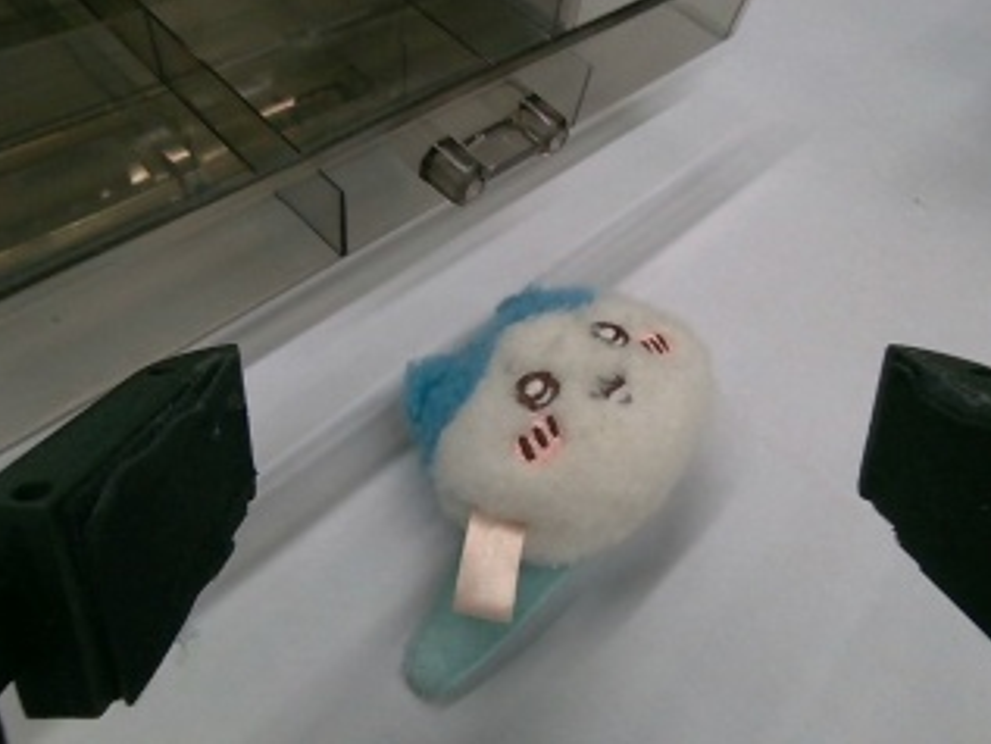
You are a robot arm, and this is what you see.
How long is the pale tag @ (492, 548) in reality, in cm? Probably 1.6 cm.
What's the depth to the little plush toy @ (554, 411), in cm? It's roughly 12.5 cm from the lens.
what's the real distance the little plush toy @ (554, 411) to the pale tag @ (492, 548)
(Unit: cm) approx 2.7 cm
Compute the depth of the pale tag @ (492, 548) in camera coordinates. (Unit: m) 0.119 m.
